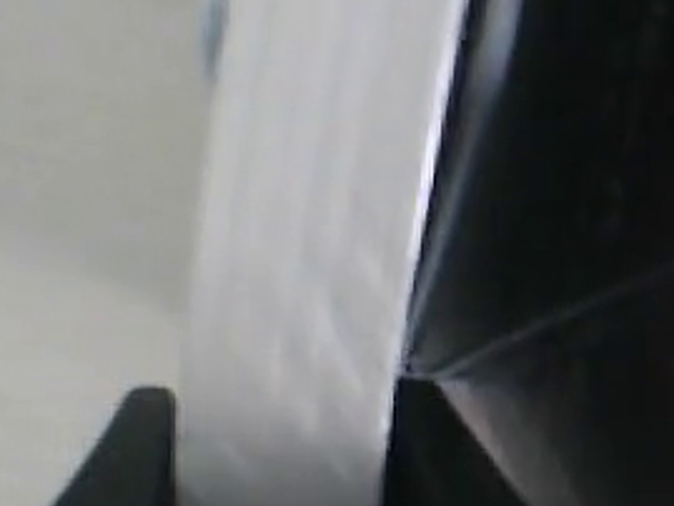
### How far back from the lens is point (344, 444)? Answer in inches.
3.6 in

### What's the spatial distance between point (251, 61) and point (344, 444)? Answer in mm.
28 mm

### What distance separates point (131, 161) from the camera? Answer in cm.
31.2 cm

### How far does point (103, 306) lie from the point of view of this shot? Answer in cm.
32.1 cm

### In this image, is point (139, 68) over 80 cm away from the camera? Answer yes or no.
no

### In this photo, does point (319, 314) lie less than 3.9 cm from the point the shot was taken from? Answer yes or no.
no

